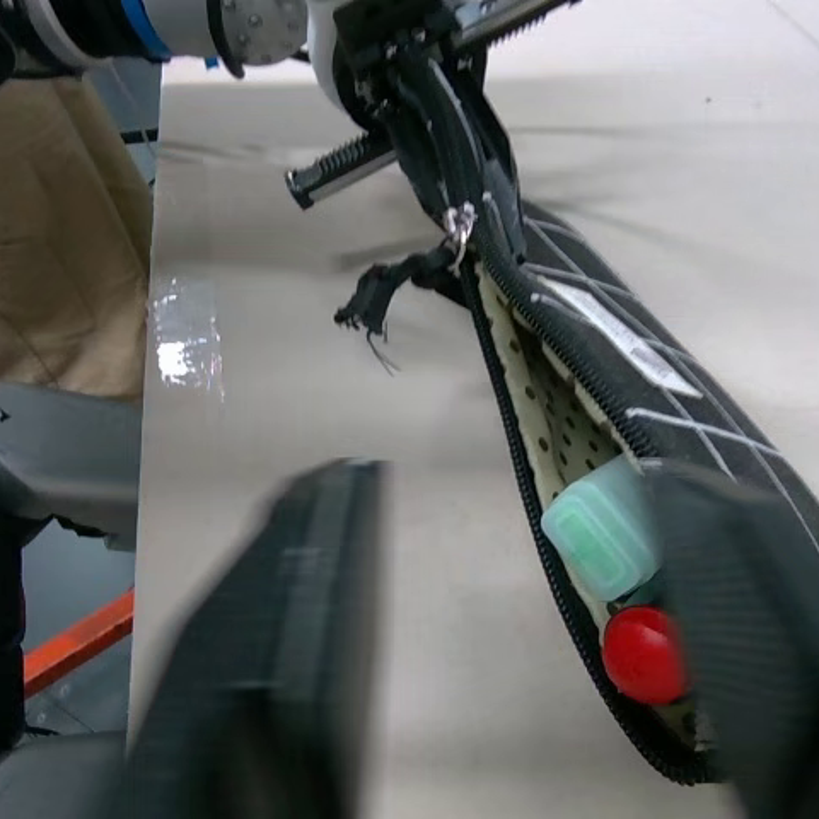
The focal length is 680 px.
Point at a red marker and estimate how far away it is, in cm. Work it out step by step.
Position in the image: (645, 652)
Opposite edges: (632, 608), (651, 705)
Span in the image = sqrt((651 - 632)^2 + (705 - 608)^2) = 99 px
Physical span: about 1.7 cm
Depth = focal length * physical span / span in the image = 680 * 1.7 / 99 = 11.7 cm
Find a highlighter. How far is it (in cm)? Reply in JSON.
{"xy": [601, 531], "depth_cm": 12.9}
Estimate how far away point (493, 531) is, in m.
0.23
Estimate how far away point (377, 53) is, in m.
0.23
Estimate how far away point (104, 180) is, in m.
0.69
